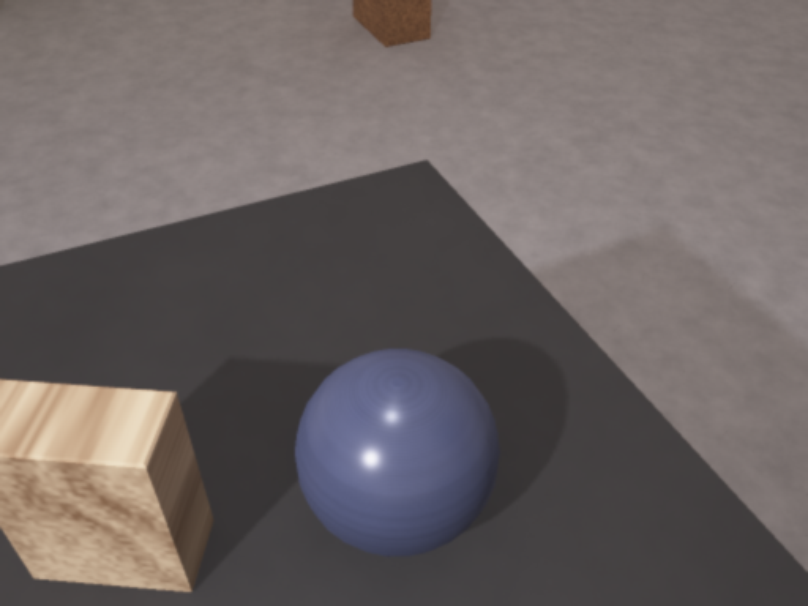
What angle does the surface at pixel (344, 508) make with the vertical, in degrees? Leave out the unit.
15
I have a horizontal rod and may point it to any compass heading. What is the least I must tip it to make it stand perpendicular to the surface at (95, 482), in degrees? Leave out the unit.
0
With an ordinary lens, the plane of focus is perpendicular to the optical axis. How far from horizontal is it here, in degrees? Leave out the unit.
48
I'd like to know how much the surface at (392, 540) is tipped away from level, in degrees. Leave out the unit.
90
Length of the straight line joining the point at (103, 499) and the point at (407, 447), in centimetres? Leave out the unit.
8.7
